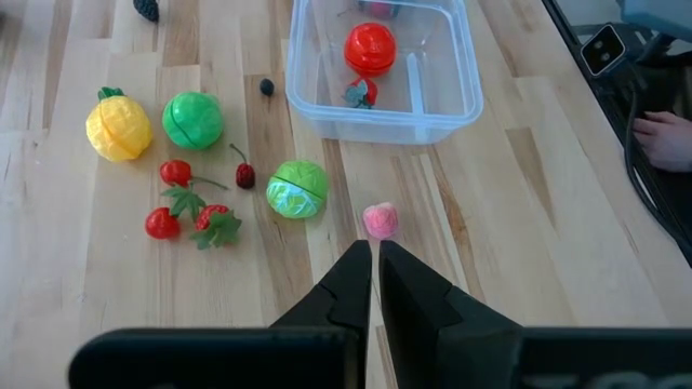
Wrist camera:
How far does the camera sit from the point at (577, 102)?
0.41 m

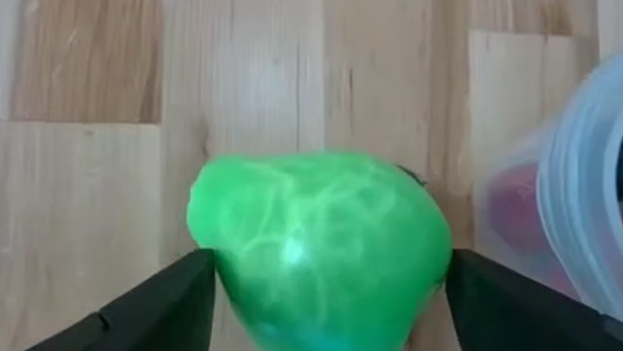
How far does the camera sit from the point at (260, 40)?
0.14 m

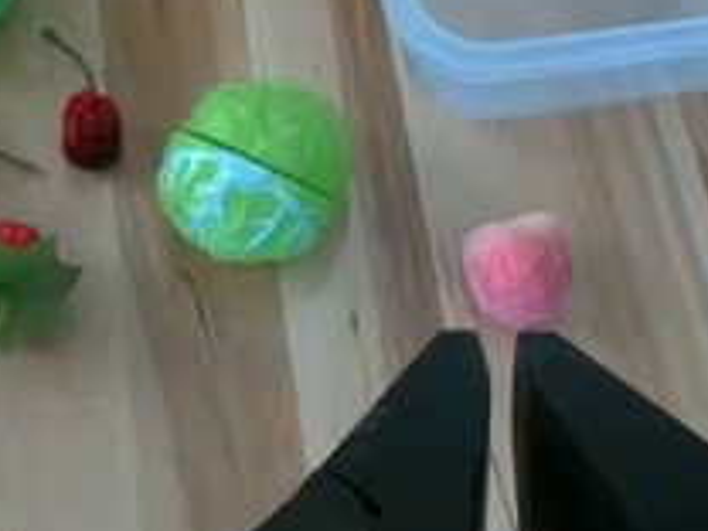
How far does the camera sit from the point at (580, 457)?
0.08 m

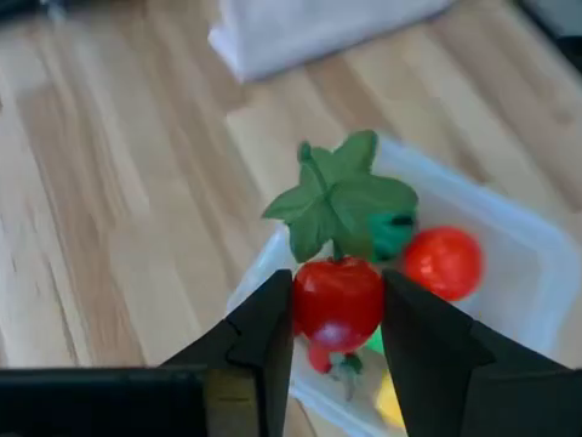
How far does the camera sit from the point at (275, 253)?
0.31 m

